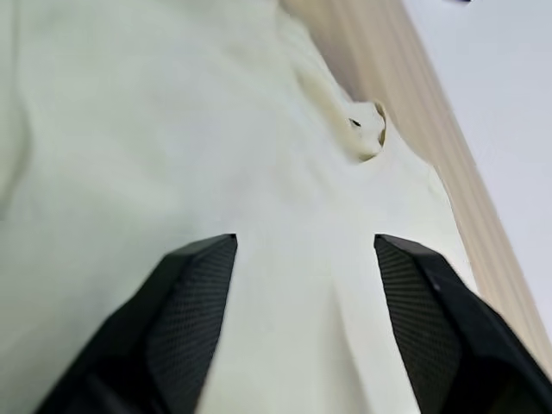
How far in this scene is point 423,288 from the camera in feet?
0.212

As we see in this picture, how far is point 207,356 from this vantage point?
3.00 inches

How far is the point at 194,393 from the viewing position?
0.068 m

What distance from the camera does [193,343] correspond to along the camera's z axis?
0.223 feet

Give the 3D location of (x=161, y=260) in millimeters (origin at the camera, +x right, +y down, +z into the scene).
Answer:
(-32, 10, 69)

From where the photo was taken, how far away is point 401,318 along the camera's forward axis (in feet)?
0.254

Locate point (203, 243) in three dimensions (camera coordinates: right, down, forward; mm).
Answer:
(-25, 7, 84)

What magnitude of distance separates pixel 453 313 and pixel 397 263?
2.4 cm

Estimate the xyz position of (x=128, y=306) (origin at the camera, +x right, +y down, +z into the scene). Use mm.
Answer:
(-34, 19, 58)

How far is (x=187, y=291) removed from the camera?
0.064 m

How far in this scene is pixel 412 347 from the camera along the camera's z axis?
0.071m

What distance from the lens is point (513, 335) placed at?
0.055m

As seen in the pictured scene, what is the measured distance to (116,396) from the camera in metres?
0.052
